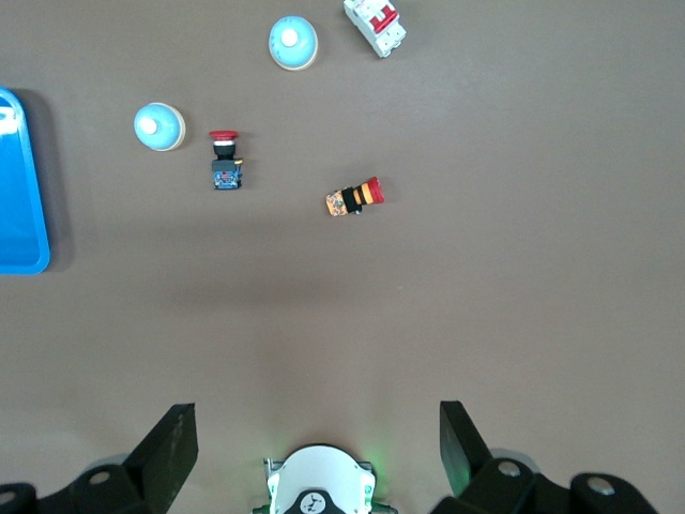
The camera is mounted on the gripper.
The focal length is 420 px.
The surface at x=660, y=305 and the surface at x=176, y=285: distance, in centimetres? ~75.2 cm
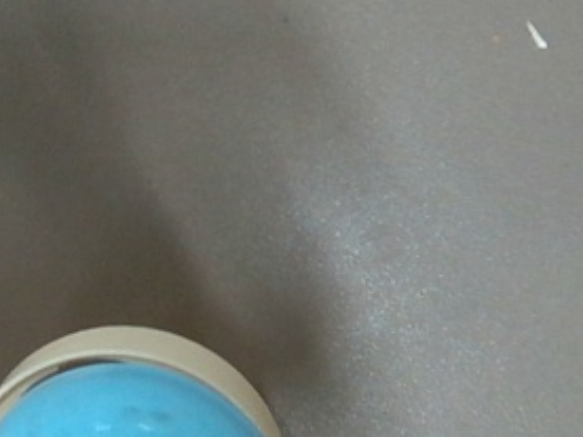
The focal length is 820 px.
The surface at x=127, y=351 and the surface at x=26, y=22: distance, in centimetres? ~7.0 cm
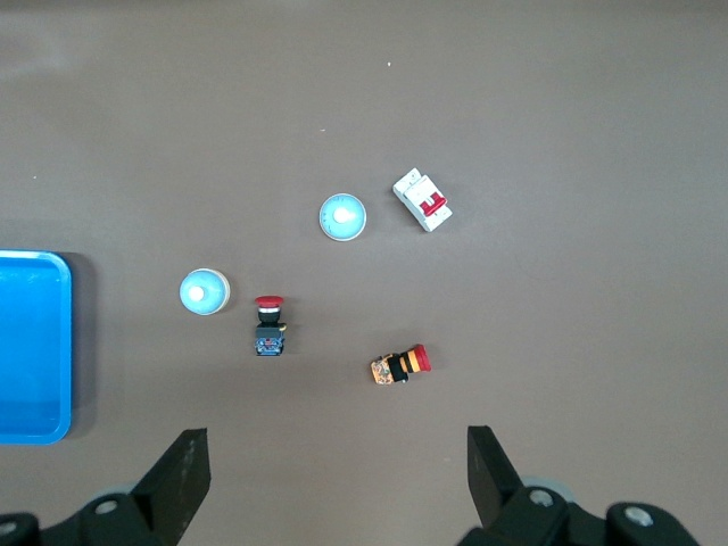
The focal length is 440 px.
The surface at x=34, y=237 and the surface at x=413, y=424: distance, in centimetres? ~59.5 cm
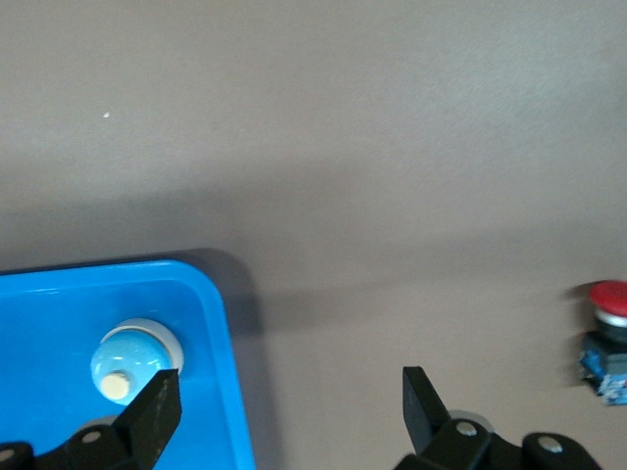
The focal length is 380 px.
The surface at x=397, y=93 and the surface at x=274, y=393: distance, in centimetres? ~24.5 cm
